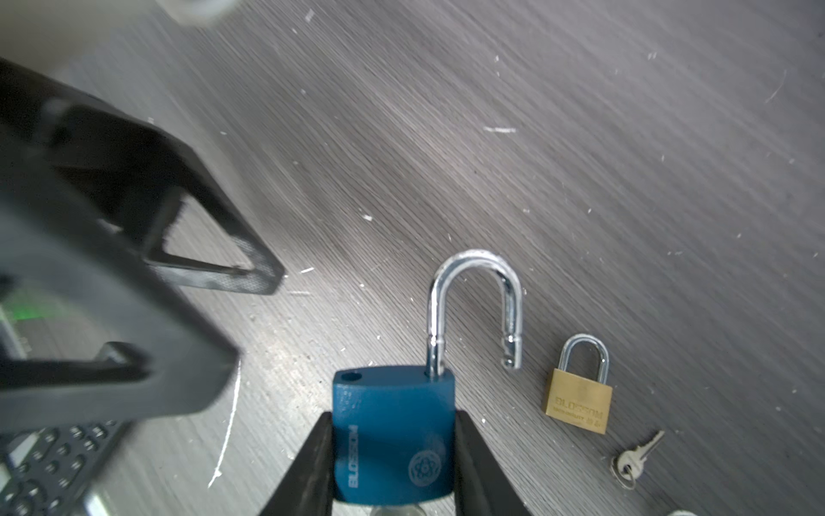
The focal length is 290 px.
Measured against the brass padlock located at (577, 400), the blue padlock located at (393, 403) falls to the left in the image.
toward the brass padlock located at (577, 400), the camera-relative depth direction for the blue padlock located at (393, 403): farther
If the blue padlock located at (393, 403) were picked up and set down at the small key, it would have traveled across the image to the right.
